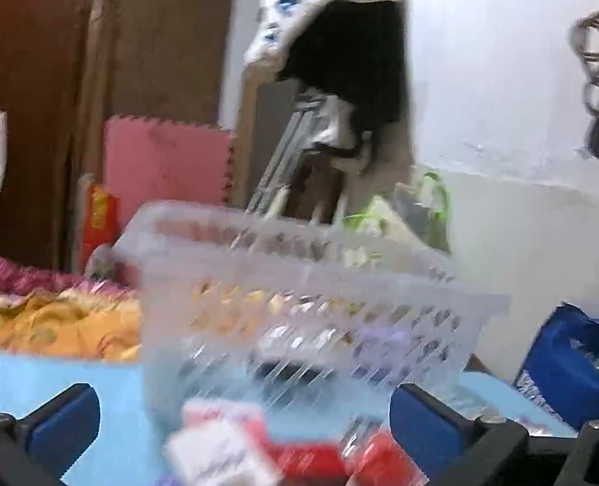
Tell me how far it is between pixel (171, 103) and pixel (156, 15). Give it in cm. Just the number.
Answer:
54.6
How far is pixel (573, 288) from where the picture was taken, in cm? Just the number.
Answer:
84.7
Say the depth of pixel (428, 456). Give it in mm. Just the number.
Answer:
110
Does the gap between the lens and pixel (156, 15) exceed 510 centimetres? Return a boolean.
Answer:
false
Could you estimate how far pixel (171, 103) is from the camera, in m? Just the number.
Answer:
2.756
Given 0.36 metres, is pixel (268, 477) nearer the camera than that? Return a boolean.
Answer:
true
